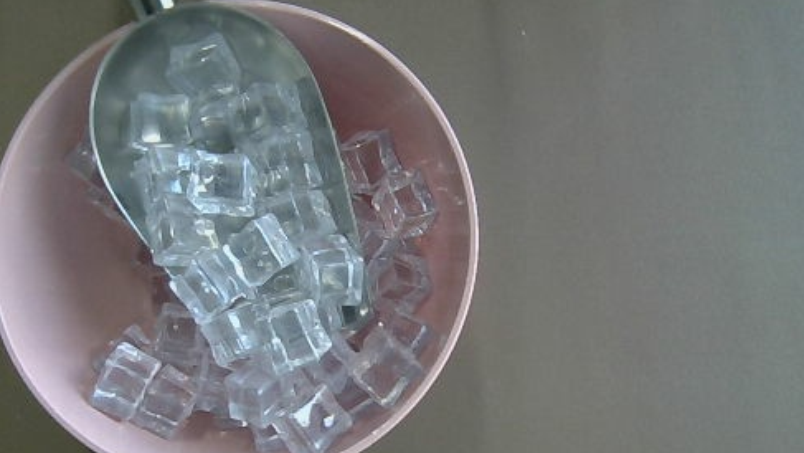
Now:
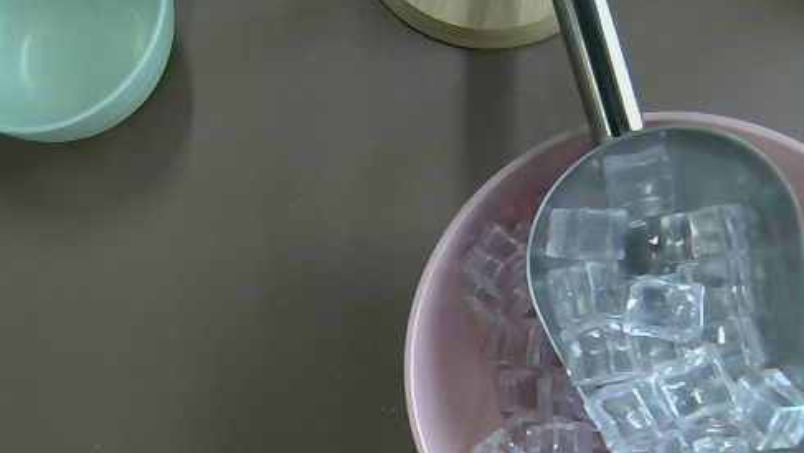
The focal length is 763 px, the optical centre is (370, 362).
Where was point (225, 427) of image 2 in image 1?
out of view
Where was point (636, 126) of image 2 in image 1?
[168, 10]
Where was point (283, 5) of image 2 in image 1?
out of view
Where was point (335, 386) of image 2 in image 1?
hidden
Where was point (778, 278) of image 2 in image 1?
[330, 149]
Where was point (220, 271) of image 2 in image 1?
out of view
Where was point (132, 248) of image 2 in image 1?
out of view
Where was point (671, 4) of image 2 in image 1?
out of view
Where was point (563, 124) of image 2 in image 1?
hidden
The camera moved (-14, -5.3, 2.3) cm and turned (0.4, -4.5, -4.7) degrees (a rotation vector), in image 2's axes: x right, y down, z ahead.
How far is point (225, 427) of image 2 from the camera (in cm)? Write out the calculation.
In image 1: out of view, so can't triangulate
Depth ≈ 40.2 cm
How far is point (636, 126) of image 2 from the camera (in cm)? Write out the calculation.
In image 1: (168, 10)
Lens distortion: small
Corrected for the turn = (168, 10) rotated by (-0.4, 4.5, 4.7) degrees = (260, 9)
Shift in x = 260 − 636 = -376 px
Pixels from centre = 260 − 370 = -110 px
Depth = (focal length × move right − pixels from centre × move ahead) / shift = (763 × (-14) − (-110) × 2.3) / (-376) = (-10682 − (-253)) / (-376) = -10429 / (-376) = 27.7 cm
